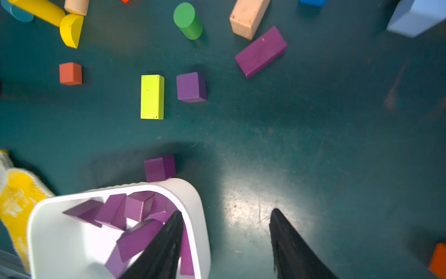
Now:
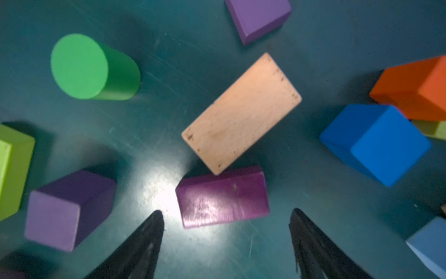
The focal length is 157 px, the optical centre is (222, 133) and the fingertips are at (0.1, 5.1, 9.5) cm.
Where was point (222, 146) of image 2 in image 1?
[248, 13]
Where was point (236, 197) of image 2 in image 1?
[265, 45]
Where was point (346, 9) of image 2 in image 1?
out of view
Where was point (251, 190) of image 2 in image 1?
[272, 38]
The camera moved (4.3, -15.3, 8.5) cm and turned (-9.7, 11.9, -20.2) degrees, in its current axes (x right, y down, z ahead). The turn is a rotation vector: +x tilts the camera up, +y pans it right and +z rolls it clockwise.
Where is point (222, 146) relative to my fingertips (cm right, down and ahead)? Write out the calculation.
Match in image 1: (248, 13)
Lens distortion: small, but non-square pixels can throw off triangulation
Estimated depth ≈ 8.1 cm
Right of the camera = (x − centre x) × depth ÷ focal length = (222 − 222) × 8.1 ÷ 157 = 0.0 cm
Down from the camera = (y − centre y) × depth ÷ focal length = (146 − 133) × 8.1 ÷ 157 = 0.7 cm
Offset = (right, down, depth) − fingertips = (0.0, 0.7, 8.1) − (0.1, 5.1, 9.5) = (-0.1, -4.4, -1.4) cm
Is that point where the fingertips would close? no
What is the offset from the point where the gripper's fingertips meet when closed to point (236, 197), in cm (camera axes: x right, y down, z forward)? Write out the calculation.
Match in image 1: (265, 45)
Lens distortion: small, but non-square pixels can throw off triangulation
Estimated depth ≈ 10.0 cm
Right of the camera ≈ 0.9 cm
Down from the camera ≈ 3.9 cm
Offset = (right, down, depth) − fingertips = (0.9, 3.9, 10.0) − (0.1, 5.1, 9.5) = (0.8, -1.2, 0.5) cm
Is that point where the fingertips would close? maybe
